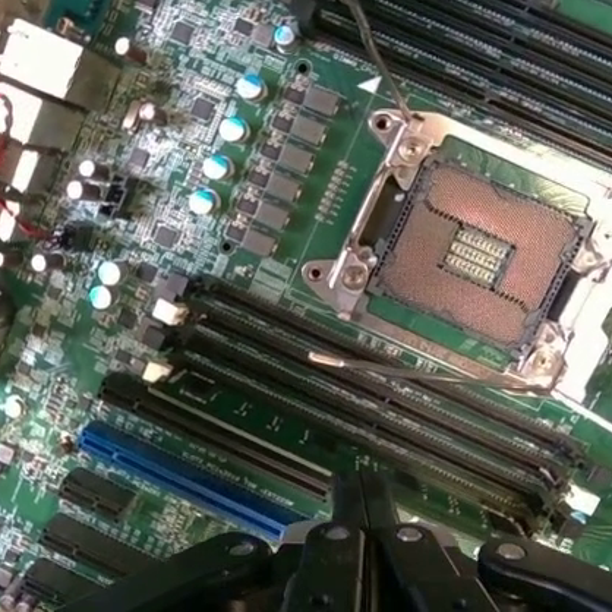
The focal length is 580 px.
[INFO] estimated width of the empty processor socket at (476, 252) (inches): 2.3
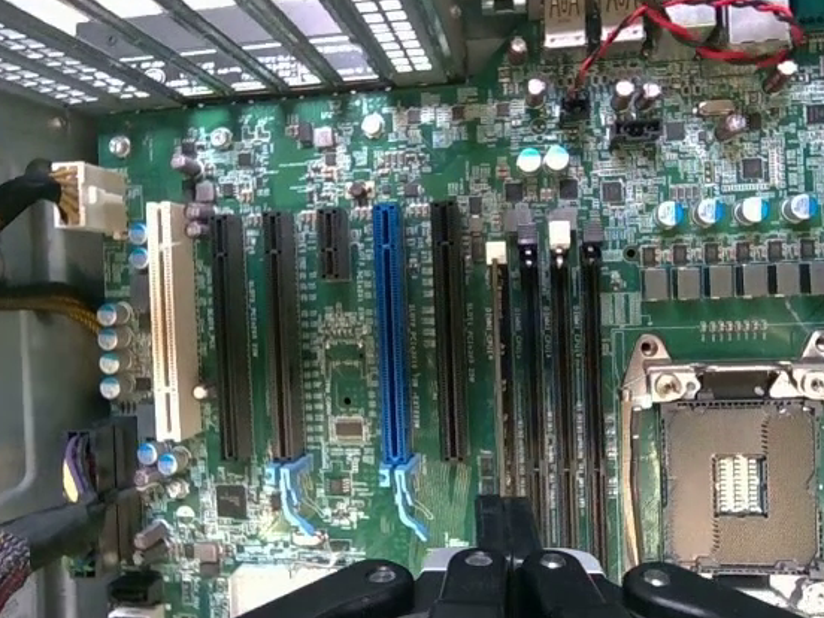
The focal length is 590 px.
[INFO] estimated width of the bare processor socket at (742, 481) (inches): 1.9
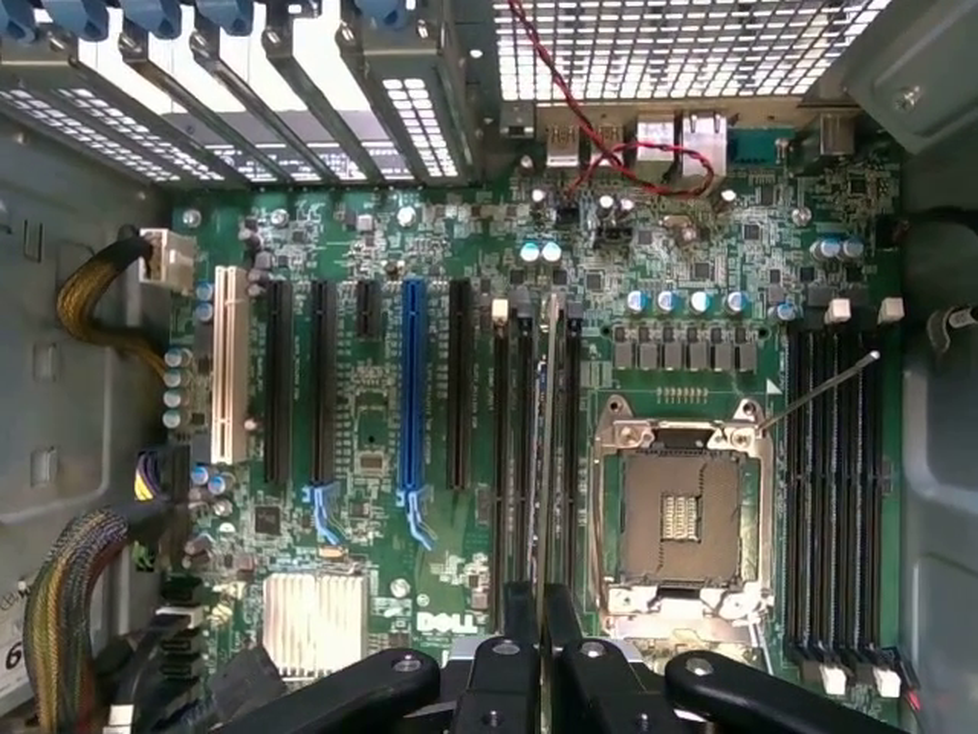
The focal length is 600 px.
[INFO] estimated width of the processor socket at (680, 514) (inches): 3.0
